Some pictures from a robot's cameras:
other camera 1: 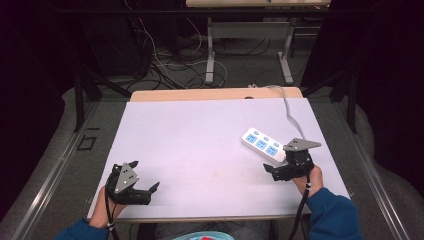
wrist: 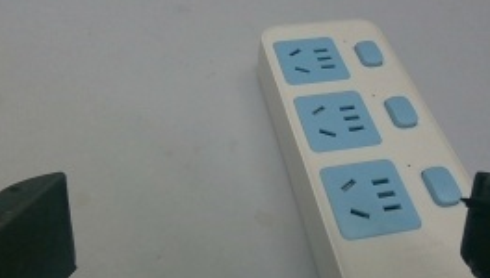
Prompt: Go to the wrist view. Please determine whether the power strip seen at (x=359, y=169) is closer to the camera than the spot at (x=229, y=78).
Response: Yep

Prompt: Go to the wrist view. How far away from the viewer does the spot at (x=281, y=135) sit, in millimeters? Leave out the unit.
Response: 208

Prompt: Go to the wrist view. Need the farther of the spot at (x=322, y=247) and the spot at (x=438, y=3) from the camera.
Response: spot at (x=438, y=3)

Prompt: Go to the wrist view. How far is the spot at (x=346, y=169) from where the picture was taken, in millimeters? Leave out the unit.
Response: 176

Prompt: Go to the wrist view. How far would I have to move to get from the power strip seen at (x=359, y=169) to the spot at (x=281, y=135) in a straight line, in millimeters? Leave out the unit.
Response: 47

